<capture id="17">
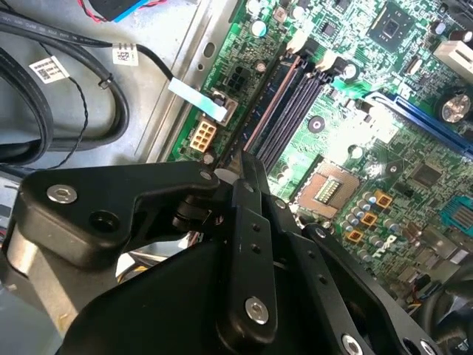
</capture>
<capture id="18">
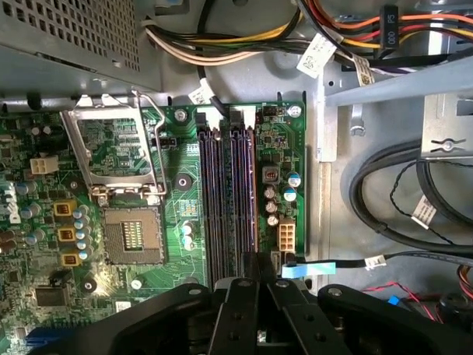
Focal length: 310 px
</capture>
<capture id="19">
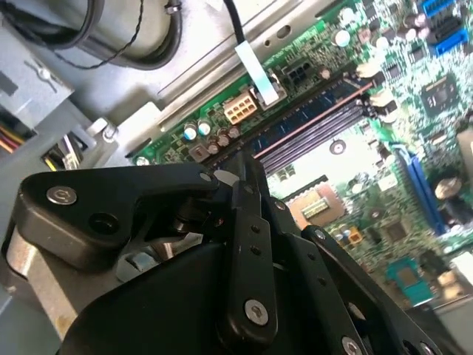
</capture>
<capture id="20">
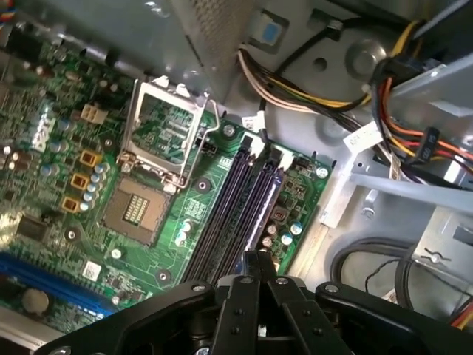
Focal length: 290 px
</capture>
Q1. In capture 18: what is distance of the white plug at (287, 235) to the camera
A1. The depth of the white plug at (287, 235) is 198 mm.

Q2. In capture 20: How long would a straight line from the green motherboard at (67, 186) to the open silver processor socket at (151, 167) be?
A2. The segment joining the green motherboard at (67, 186) and the open silver processor socket at (151, 167) has a length of 69 mm.

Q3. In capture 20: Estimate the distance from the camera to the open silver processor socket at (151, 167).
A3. The distance between the camera and the open silver processor socket at (151, 167) comes out to 204 mm.

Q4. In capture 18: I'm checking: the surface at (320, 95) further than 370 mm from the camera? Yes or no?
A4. no

